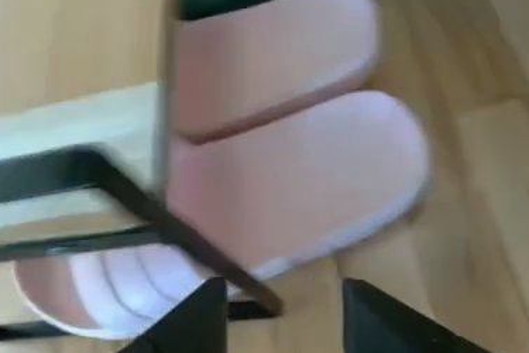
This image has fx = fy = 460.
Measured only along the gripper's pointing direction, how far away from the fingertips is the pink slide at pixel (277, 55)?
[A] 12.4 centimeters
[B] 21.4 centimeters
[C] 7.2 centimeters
[B] 21.4 centimeters
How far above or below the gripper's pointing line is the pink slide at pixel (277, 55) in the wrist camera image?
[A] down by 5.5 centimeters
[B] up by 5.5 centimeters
[B] up by 5.5 centimeters
